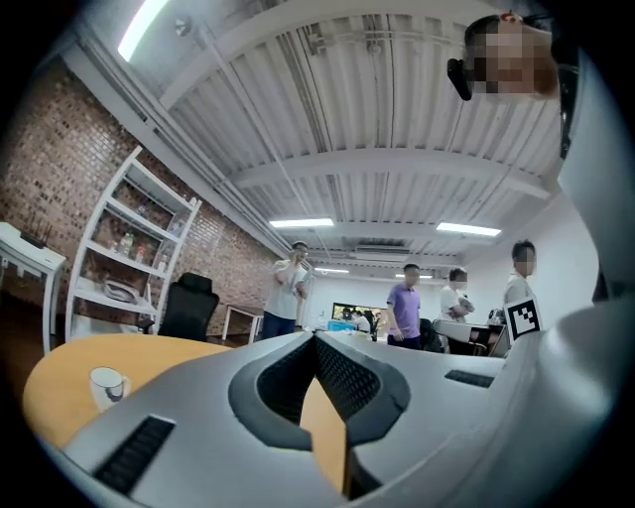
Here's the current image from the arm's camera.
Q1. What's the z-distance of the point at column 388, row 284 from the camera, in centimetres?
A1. 487.3 cm.

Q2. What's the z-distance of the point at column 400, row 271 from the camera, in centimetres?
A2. 475.9 cm.

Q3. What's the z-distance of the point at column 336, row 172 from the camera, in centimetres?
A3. 173.5 cm.

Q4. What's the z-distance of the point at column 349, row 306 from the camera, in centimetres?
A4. 506.1 cm.

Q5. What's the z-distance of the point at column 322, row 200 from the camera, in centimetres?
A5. 274.0 cm.

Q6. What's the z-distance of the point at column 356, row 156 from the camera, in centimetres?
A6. 158.8 cm.

